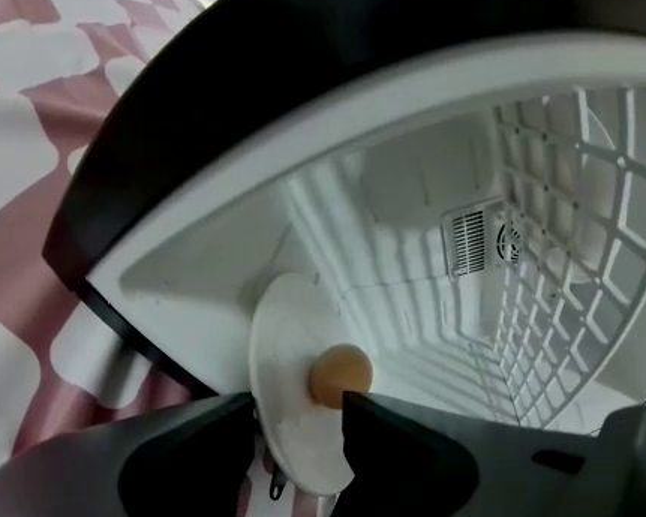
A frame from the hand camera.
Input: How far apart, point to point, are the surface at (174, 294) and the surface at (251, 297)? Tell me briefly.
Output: 51 mm or so.
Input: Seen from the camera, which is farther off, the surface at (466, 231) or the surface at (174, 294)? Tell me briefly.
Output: My answer is the surface at (466, 231).
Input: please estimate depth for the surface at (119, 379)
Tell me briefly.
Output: 76 mm, roughly.
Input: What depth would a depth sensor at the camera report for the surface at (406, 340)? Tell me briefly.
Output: Estimated at 356 mm.
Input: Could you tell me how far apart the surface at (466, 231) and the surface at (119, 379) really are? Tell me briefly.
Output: My estimate is 334 mm.
